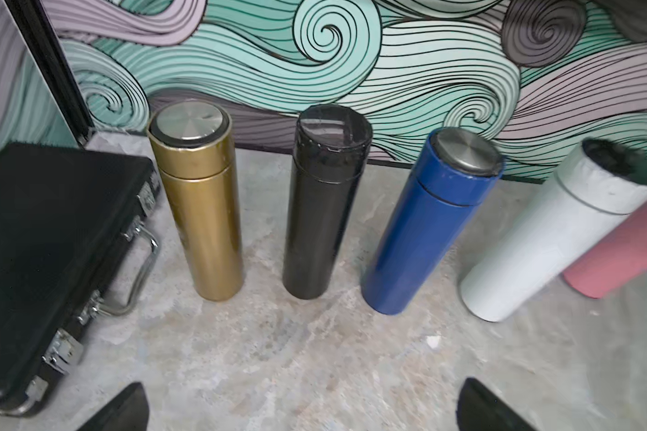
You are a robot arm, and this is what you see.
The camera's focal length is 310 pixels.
Query: To avoid crossing, the arm entering from the image's left edge should take which object, the thermos cap at (190,126) or the dark lid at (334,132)? Return JSON.
Result: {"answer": "the thermos cap"}
Query: Project the centers of the thermos cap at (190,126) and the dark lid onto the image's horizontal axis. Which end of the resulting interval, left or right, comes from the thermos cap at (190,126)? Return JSON.
Result: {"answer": "left"}
